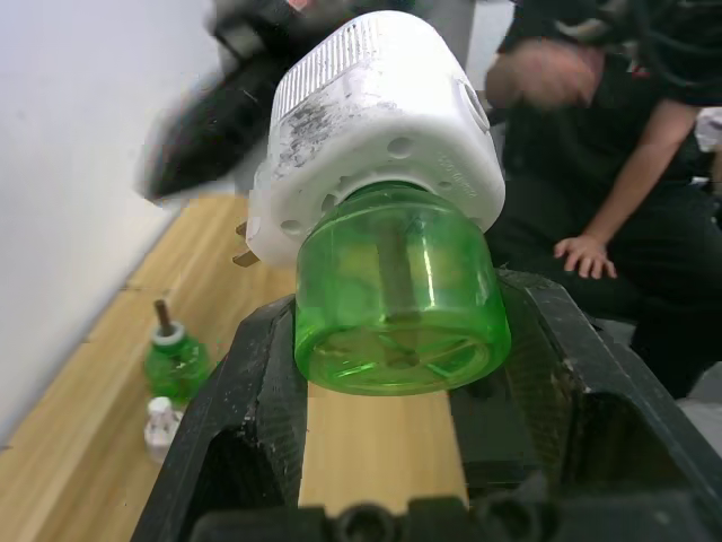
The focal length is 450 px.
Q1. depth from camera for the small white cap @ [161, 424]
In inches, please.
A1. 11 inches

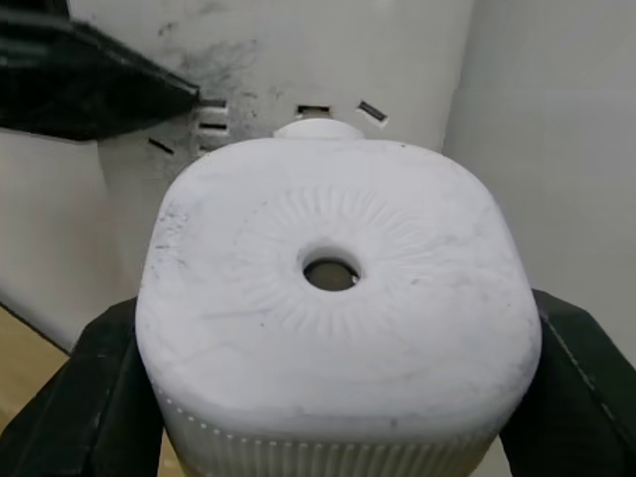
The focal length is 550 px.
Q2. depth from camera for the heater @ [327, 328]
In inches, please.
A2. 3 inches

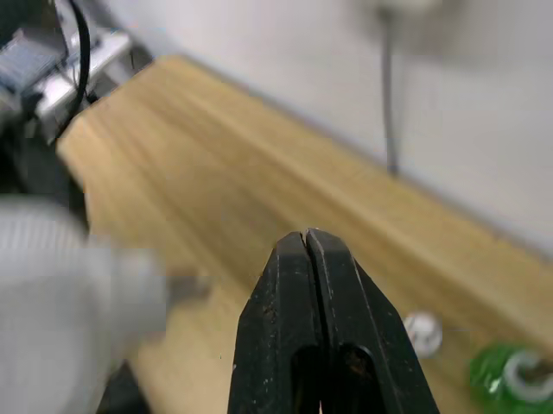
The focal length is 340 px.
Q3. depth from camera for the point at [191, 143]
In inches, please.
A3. 17 inches

